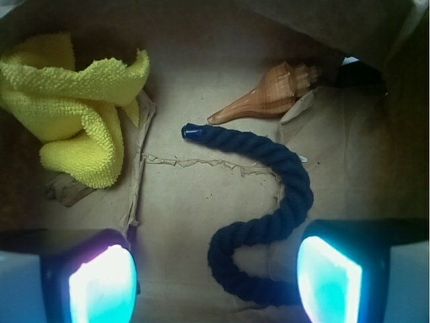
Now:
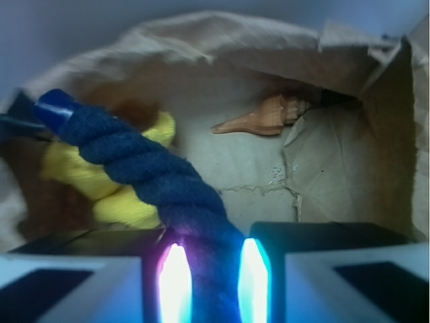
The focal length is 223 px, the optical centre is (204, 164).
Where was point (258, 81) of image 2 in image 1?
[264, 38]
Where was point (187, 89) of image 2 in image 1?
[175, 30]
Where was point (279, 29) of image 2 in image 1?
out of view
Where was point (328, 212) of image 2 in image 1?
[315, 212]
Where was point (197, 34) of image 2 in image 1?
out of view
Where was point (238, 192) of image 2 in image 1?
[215, 168]
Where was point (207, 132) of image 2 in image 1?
[194, 90]
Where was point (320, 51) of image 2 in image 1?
out of view
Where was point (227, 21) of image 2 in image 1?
out of view
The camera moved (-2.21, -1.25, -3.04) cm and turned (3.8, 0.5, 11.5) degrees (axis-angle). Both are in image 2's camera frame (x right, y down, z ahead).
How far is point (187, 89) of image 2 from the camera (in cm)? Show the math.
Same point in image 1: (175, 30)
Lens distortion: small
With the camera's turn undone = (175, 30) rotated by (-3.8, -0.5, -11.5) degrees = (150, 57)
Parallax in x = 150 - 187 = -37 px
Pixels from centre = 150 - 204 = -54 px
Depth = (focal length * move right - pixels from centre * move ahead) / parallax = (223 * (-2.21) - (-54) * (-3.04)) / (-37) = (-492.83 - 164.16) / (-37) = -656.99 / (-37) = 17.8 cm
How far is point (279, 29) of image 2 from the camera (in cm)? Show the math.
Same point in image 1: out of view, so can't triangulate
Depth by eye ~ 9.7 cm
